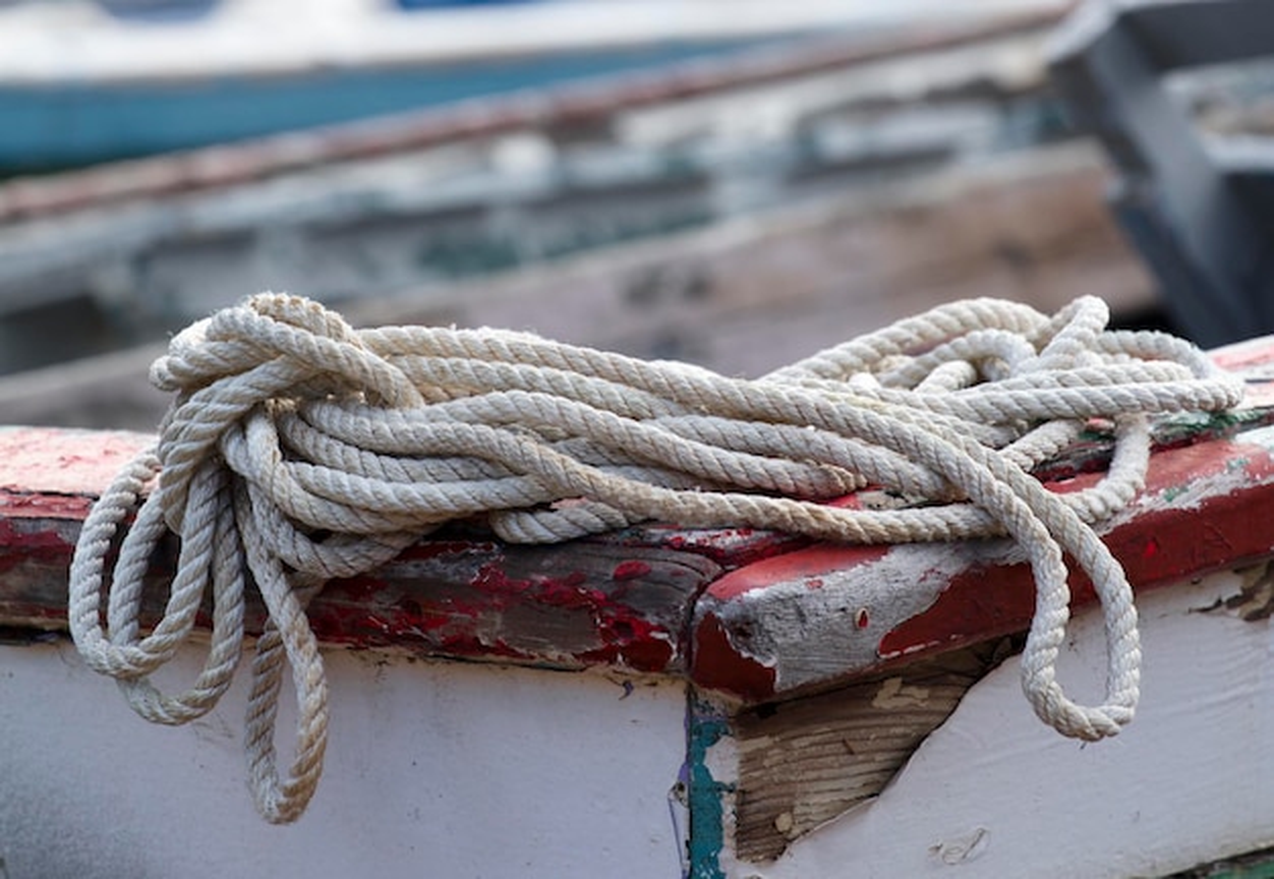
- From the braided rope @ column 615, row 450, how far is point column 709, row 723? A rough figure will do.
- roughly 129 millimetres
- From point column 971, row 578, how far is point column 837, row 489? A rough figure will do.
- roughly 74 millimetres
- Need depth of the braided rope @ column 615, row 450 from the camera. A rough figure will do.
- Somewhere near 1122 millimetres.
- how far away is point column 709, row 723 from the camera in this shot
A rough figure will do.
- Looks like 1120 millimetres.
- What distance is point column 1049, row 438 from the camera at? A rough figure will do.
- The depth is 1163 millimetres.
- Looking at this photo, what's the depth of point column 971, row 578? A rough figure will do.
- Approximately 1122 millimetres.
